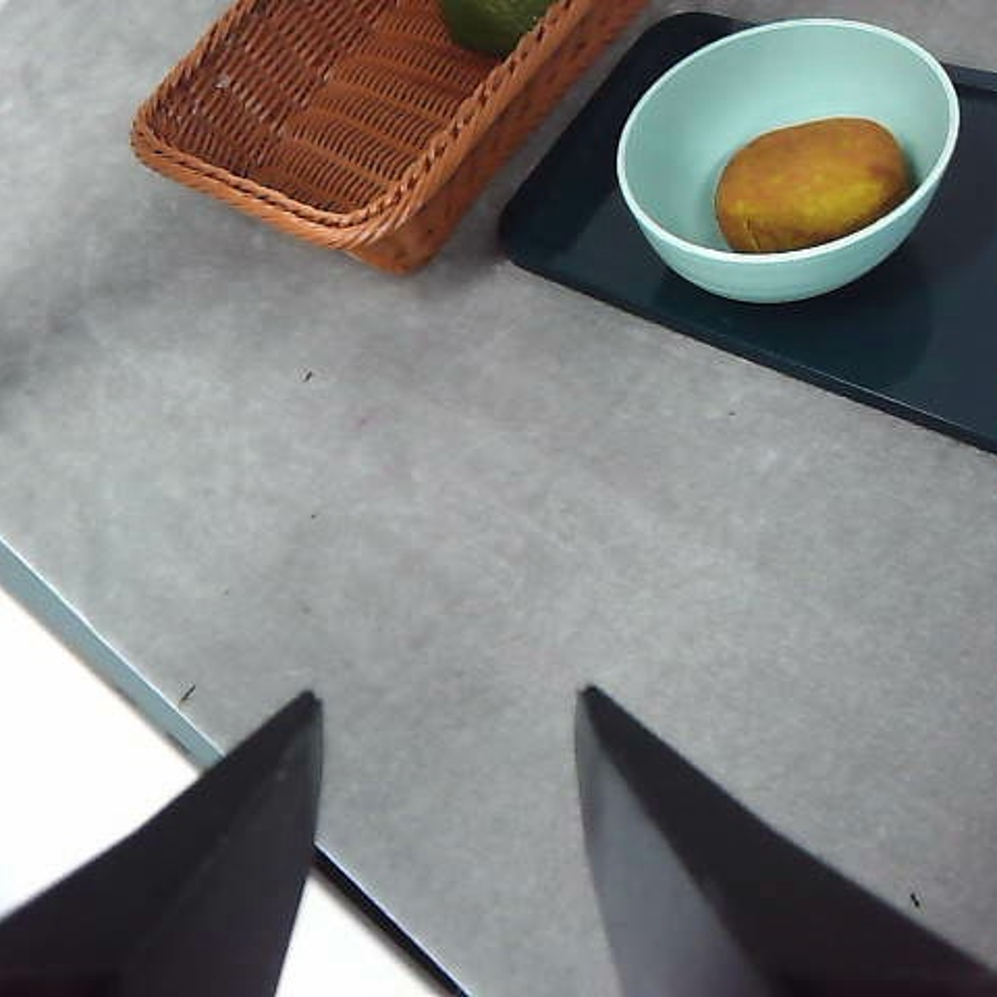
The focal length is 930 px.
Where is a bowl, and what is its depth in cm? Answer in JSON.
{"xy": [775, 73], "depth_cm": 38.7}
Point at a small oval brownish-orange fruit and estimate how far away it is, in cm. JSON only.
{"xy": [804, 185], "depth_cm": 35.0}
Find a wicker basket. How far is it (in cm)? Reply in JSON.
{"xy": [337, 119], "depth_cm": 52.3}
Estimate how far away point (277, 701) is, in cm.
37.8
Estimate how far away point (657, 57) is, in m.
0.47
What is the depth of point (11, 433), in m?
0.50
